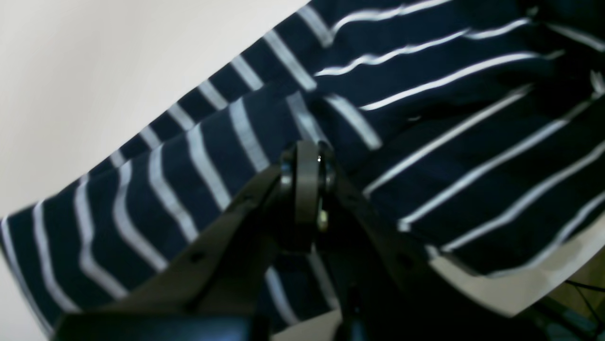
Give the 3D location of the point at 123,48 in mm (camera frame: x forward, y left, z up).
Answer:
(194, 140, 95)

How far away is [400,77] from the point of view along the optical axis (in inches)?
6.67

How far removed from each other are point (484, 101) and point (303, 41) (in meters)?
0.127

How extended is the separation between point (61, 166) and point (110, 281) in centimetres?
9.6

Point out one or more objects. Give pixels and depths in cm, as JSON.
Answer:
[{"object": "striped cloth", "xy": [472, 119], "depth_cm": 16.5}]

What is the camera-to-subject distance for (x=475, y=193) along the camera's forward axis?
0.161 m

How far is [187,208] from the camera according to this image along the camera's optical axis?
0.592 feet

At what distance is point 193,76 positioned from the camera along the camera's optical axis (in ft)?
0.632

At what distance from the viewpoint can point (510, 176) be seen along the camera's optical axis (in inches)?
6.33

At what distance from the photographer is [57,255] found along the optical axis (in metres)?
0.186

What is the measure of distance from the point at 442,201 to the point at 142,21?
9.85 inches

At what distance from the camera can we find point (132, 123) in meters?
0.195

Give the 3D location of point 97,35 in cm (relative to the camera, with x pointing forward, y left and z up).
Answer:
(19.4, 16.1, 10.5)

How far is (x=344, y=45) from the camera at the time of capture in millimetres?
178
